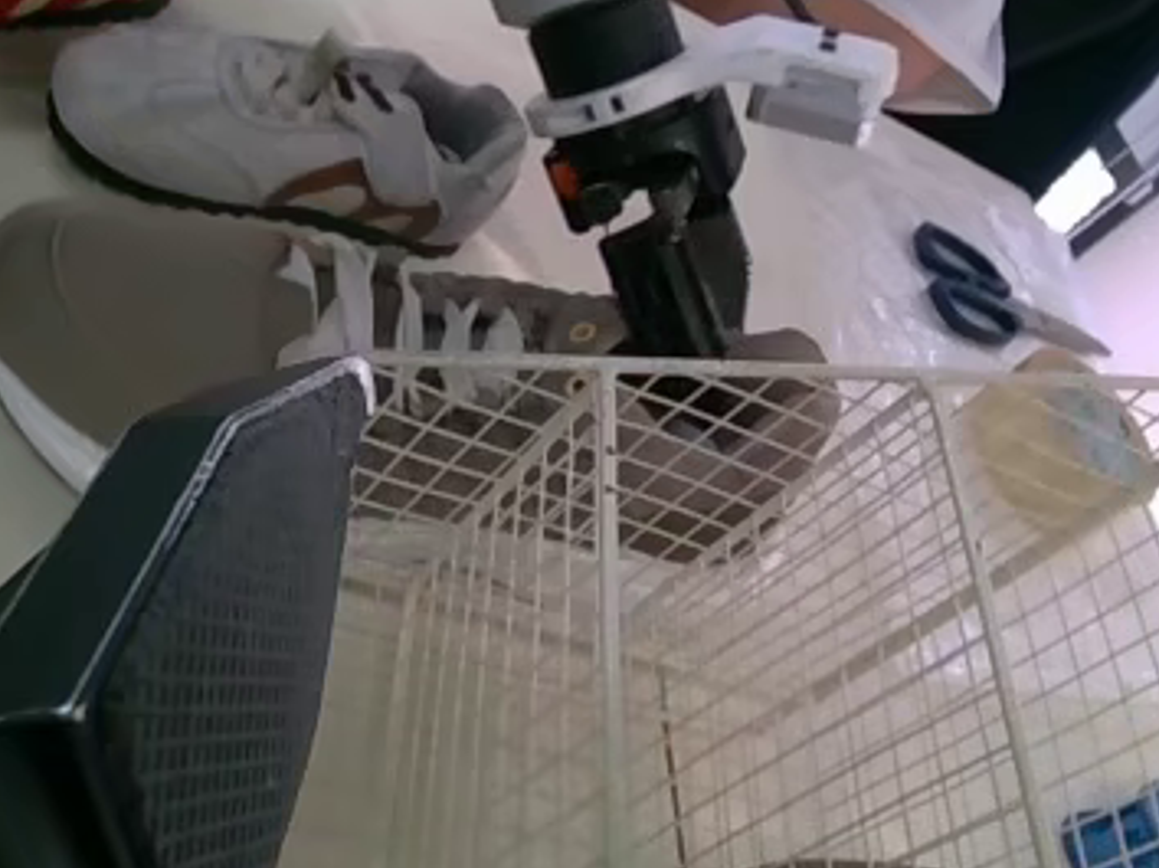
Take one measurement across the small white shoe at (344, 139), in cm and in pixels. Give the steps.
Real size ≈ 15.2 cm
Endpoints: (52, 82), (515, 173)
Apparent size = sqrt((515 - 52)^2 + (173 - 82)^2) = 472 px
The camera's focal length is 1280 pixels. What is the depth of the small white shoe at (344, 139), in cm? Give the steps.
Depth = focal length * real size / apparent size = 1280 * 15.2 / 472 = 41.2 cm
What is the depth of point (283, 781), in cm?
8.3
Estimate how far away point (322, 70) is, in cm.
43.7
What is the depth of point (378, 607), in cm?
38.6
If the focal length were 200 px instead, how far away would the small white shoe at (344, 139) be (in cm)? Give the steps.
Depth = focal length * real size / apparent size = 200 * 15.2 / 472 = 6.4 cm
